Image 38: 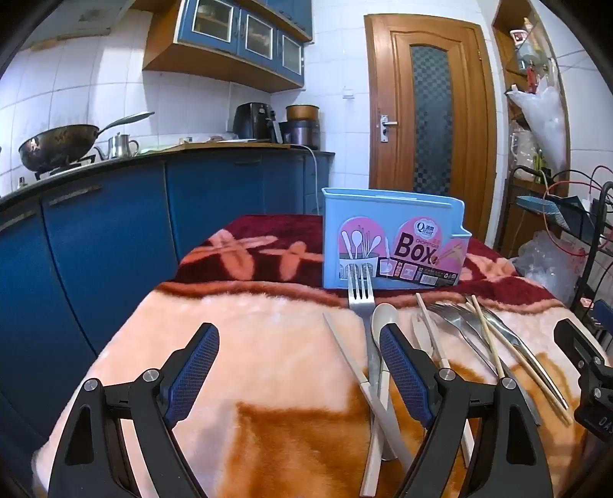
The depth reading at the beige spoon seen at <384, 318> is one hundred ninety-nine millimetres.
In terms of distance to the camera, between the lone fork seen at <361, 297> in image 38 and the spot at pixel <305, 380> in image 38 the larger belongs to the lone fork seen at <361, 297> in image 38.
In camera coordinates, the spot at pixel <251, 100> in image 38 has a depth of one thousand three hundred seventy-seven millimetres.
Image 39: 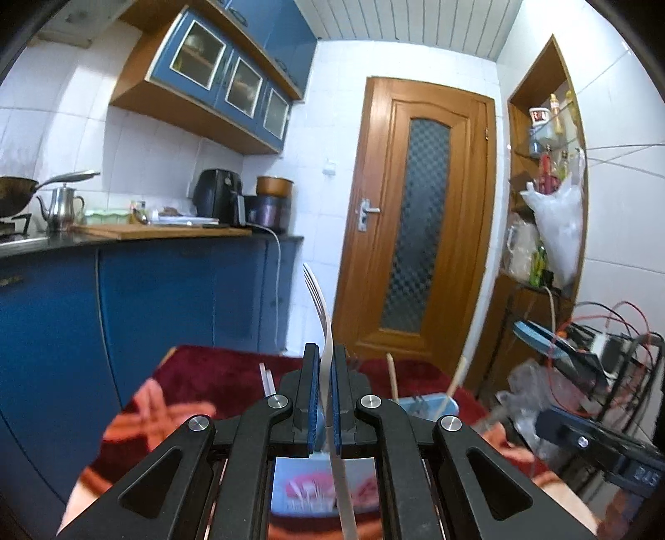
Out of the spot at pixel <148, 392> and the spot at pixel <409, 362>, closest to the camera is the spot at pixel <148, 392>.
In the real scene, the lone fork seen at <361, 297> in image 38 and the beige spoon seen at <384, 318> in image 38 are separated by thirty-seven millimetres, point to point.
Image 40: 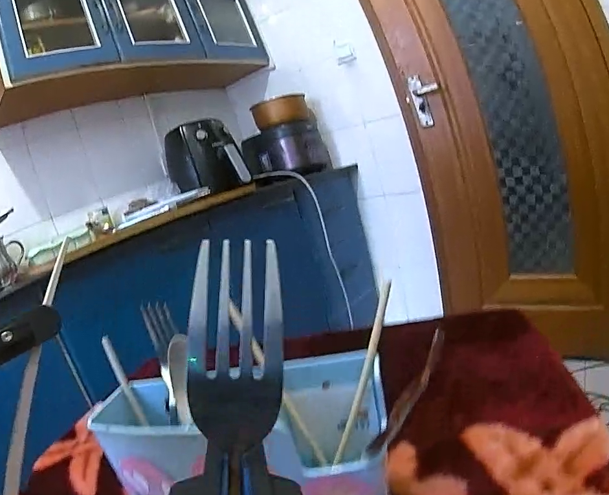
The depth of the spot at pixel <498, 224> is one thousand two hundred fifty-six millimetres.
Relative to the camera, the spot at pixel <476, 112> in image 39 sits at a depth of one thousand one hundred thirty millimetres.
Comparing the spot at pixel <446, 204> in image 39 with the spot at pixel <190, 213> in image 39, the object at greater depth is the spot at pixel <446, 204> in image 39.
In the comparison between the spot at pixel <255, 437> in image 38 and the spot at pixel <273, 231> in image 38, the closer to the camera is the spot at pixel <255, 437> in image 38.
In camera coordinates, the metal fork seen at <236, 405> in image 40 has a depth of ninety-seven millimetres.
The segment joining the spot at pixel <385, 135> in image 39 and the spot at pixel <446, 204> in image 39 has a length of five hundred twenty-six millimetres.
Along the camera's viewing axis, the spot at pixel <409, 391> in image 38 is seventy-one millimetres out.
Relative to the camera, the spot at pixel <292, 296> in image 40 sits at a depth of one thousand two hundred forty millimetres.
